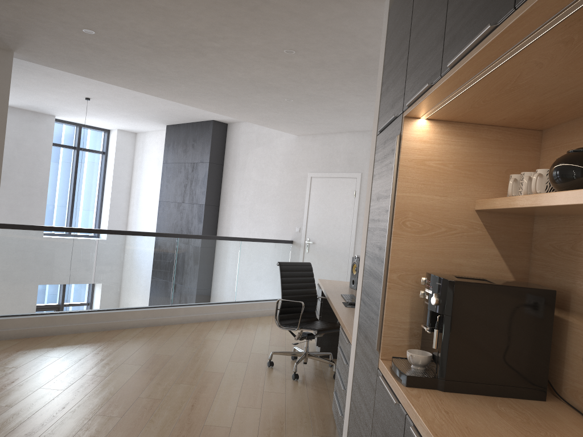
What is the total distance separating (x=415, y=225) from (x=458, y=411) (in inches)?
31.1

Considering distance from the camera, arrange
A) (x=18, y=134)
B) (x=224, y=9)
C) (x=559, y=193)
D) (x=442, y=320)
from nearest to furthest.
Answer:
(x=559, y=193) → (x=442, y=320) → (x=224, y=9) → (x=18, y=134)

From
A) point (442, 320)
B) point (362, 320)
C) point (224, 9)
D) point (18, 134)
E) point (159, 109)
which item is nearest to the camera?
point (442, 320)

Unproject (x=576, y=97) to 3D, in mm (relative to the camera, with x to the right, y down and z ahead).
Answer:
(910, -388, 1613)

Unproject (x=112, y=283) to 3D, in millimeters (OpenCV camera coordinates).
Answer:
(-1998, 728, 5635)

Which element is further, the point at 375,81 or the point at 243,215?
the point at 243,215

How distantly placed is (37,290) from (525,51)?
506 cm

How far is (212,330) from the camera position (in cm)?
602

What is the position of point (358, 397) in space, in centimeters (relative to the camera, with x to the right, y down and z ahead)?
(34, 90, 253)

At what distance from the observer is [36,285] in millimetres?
5063

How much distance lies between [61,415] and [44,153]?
783cm

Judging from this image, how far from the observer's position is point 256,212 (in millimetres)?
8253

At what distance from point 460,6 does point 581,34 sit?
0.43 meters

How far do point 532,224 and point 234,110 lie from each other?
15.5 feet

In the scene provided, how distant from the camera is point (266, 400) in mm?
3868

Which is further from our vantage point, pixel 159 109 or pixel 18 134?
pixel 18 134

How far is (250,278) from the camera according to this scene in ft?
23.3

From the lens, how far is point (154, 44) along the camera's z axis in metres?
4.06

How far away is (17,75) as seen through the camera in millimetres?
6875

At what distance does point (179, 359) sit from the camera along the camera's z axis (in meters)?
4.70

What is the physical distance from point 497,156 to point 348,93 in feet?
9.89

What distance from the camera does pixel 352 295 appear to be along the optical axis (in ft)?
15.2

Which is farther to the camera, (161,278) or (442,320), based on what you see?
(161,278)
